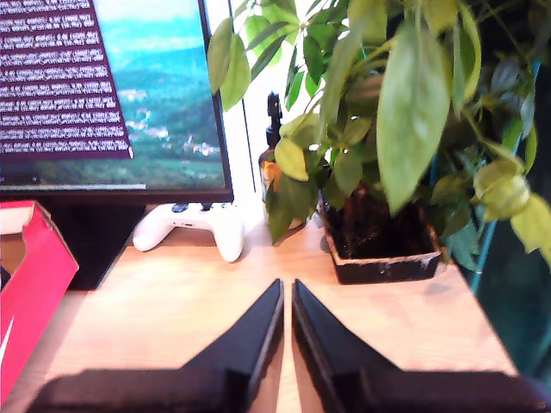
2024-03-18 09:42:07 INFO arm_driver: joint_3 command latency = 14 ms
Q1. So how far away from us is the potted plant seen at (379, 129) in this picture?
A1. 0.165 meters

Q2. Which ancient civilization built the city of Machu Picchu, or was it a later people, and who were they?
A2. Machu Picchu was built by the Inca in the fifteenth century, so it is not truly ancient.

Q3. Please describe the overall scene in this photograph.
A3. A light wooden desk holds a monitor, a white game controller, a leafy potted plant and a red box at the left edge. The monitor shows a dark window of text over a landscape image. The dark jaws of a gripper extend into view from the bottom.

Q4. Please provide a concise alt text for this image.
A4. A dark gripper reaches over a wooden desk with a monitor, a white controller and a green plant.

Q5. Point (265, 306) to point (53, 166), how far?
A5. 0.423 meters

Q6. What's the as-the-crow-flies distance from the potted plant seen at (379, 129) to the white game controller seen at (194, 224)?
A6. 0.407 meters

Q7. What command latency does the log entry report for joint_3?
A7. 14 ms

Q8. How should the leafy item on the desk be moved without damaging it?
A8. Lift it by its container, avoiding the leaves.

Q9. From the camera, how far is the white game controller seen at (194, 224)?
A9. 0.535 meters

